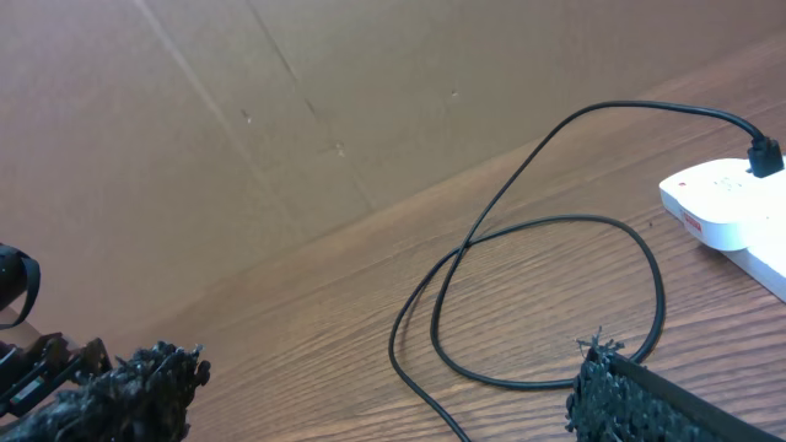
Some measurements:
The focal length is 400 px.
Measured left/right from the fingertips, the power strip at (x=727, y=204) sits 21.3 cm right.
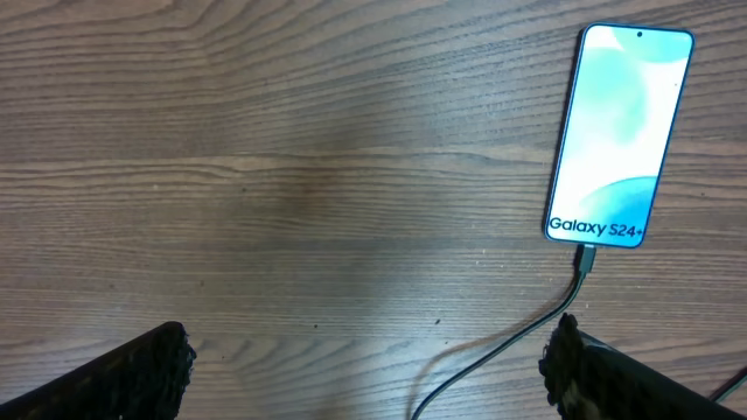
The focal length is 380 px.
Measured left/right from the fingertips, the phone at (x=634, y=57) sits 18.2 cm right.
